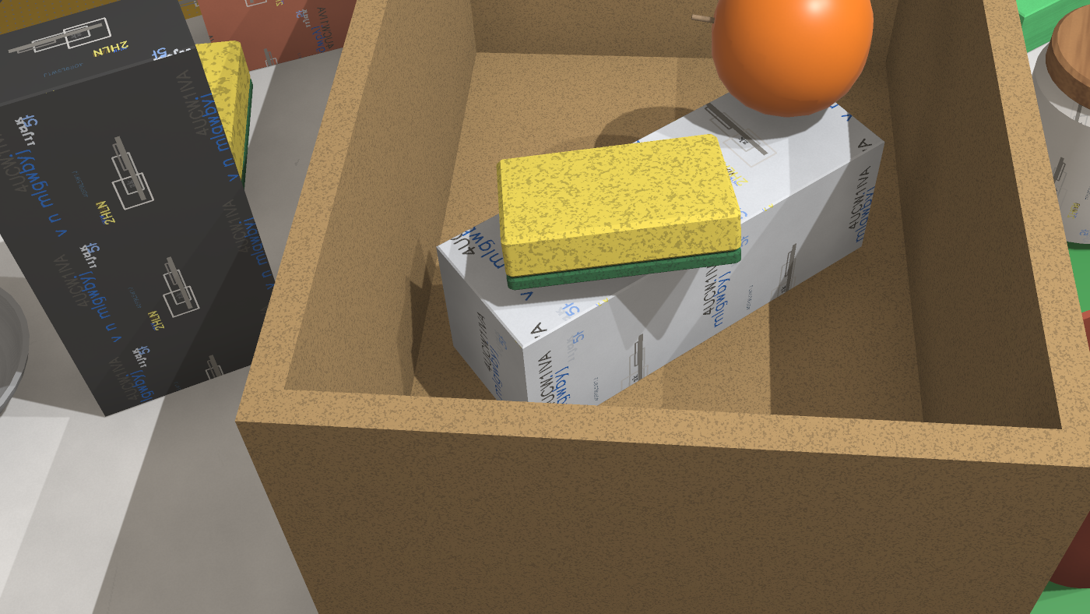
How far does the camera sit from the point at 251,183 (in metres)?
0.693

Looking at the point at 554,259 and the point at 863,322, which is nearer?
the point at 554,259

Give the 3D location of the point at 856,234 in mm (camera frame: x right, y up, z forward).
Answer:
(153, 36, 626)

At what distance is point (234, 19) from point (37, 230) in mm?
253

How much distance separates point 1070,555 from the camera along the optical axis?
1.644 feet

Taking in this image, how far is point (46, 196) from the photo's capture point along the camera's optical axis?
0.495 meters

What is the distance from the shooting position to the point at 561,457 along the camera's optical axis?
15.33 inches

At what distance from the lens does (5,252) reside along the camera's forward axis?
670mm

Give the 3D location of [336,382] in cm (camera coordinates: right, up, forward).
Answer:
(-7.5, -2.7, 46.1)

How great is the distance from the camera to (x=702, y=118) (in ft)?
1.955

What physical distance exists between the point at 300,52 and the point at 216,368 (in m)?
0.230

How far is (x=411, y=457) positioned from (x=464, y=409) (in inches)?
0.98

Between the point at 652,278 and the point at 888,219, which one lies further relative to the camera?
the point at 888,219

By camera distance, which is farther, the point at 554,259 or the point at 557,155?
the point at 557,155

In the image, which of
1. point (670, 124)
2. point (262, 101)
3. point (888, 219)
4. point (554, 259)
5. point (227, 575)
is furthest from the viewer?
point (262, 101)

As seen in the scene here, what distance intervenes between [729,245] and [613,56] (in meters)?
0.258

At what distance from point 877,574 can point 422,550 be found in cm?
15.6

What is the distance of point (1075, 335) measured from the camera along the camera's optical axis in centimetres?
39.5

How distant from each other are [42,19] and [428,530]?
203.4cm

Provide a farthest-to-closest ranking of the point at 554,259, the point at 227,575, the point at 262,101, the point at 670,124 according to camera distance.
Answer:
the point at 262,101, the point at 670,124, the point at 227,575, the point at 554,259

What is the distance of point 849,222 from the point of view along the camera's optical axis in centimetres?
61.3

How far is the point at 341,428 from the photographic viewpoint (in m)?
0.388

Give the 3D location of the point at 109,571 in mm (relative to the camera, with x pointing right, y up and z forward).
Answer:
(-189, -114, 551)
